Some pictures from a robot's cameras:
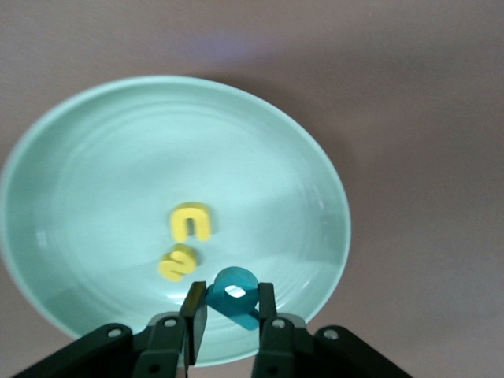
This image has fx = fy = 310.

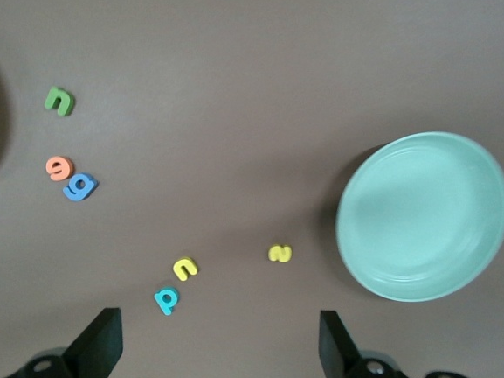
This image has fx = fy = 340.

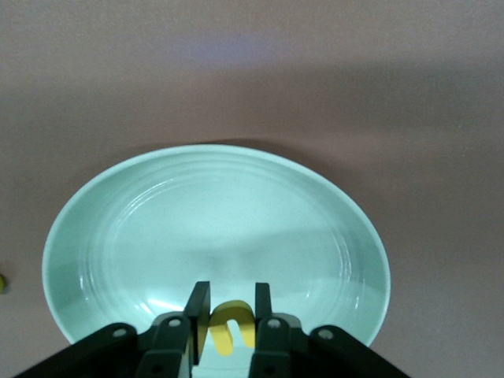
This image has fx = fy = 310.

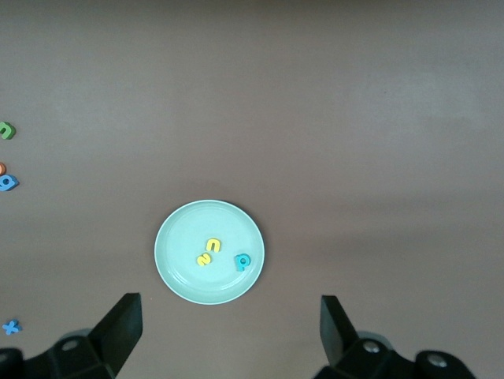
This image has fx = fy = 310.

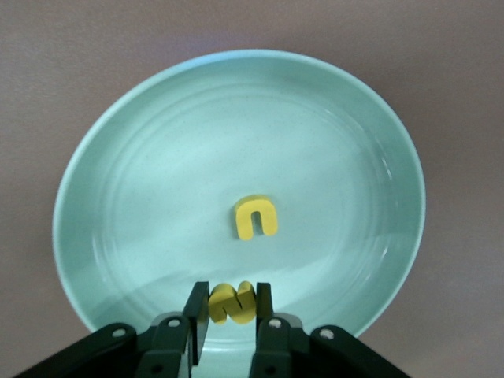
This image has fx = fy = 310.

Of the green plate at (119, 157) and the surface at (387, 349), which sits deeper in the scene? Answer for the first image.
the surface at (387, 349)
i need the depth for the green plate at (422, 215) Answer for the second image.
approx. 15.8 inches
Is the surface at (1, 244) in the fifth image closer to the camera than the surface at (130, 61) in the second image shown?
yes
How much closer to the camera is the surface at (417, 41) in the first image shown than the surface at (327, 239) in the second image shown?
9.6 inches
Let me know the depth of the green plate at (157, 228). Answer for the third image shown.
approx. 7.1 inches
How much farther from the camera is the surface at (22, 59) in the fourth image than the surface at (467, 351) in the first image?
9.6 inches
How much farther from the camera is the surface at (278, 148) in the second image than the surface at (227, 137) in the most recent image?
8.7 inches
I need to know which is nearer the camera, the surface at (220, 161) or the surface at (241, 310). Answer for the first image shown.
the surface at (241, 310)
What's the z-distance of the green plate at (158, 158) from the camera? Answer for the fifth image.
approx. 6.2 inches
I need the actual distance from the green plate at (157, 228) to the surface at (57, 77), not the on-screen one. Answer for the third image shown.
approx. 3.7 inches
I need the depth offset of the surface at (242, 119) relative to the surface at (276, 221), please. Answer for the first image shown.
approx. -1.3 inches
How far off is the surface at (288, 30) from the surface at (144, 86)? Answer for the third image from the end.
approx. 2.9 inches
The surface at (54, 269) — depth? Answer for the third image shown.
approx. 6.7 inches
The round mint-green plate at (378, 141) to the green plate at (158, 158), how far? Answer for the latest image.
approx. 4.6 inches
